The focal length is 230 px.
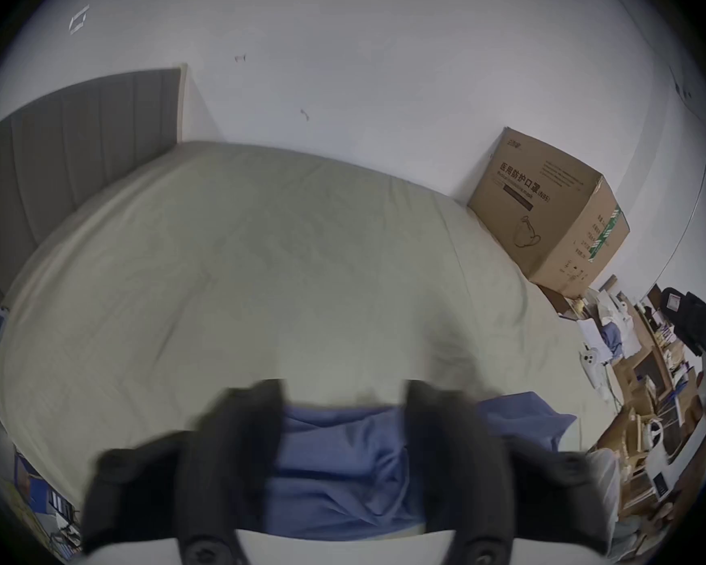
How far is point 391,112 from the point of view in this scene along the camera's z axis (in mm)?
803

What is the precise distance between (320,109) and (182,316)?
93.8 centimetres

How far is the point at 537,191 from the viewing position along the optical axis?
67.6 centimetres

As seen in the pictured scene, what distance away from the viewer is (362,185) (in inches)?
29.64

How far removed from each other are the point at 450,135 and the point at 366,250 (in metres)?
0.86

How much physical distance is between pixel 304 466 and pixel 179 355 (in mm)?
186

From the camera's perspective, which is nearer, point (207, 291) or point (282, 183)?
point (207, 291)

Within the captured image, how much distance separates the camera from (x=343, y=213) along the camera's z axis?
21.89 inches

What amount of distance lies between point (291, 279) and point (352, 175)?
2.015 ft

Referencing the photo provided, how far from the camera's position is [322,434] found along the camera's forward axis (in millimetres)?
199

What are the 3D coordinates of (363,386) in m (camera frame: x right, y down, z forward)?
(0.013, 0.128, 0.265)

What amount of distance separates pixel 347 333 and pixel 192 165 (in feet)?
2.33

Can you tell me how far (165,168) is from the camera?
0.51 meters

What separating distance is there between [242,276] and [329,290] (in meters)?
0.14

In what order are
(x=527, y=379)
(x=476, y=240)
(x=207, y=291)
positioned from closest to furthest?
(x=207, y=291) < (x=527, y=379) < (x=476, y=240)

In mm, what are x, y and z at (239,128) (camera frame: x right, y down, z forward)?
(-494, -678, 781)

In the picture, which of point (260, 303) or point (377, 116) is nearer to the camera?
point (260, 303)

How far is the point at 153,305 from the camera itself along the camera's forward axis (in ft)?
0.78

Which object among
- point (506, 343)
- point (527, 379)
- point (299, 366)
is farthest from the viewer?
point (506, 343)

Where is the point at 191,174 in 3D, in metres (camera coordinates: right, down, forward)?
(-0.463, -0.314, 0.509)

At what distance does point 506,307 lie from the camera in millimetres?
497

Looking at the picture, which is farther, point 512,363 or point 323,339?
point 512,363

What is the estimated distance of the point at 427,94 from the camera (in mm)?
737
